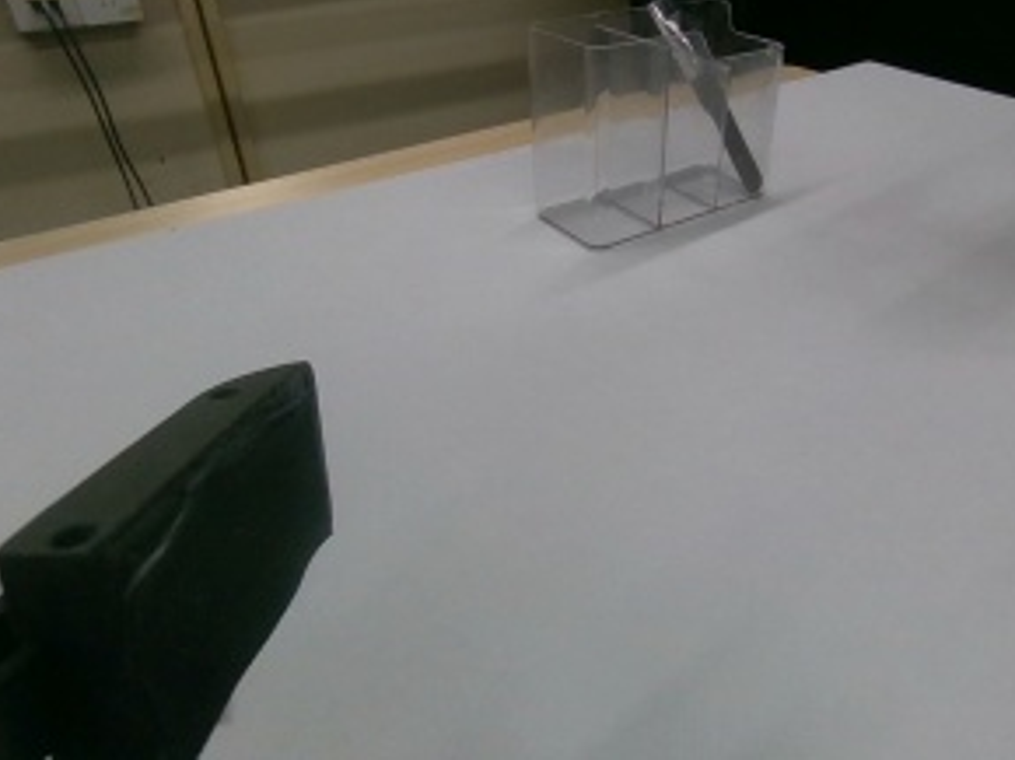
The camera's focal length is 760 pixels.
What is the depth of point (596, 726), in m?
0.18
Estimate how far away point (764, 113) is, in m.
0.41
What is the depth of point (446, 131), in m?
1.65
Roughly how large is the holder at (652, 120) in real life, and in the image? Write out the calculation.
Physical size ≈ 13.2 cm
Opposite edges: (534, 139), (773, 106)
Size in pixels = √((773 − 534)² + (139 − 106)²) = 241 px
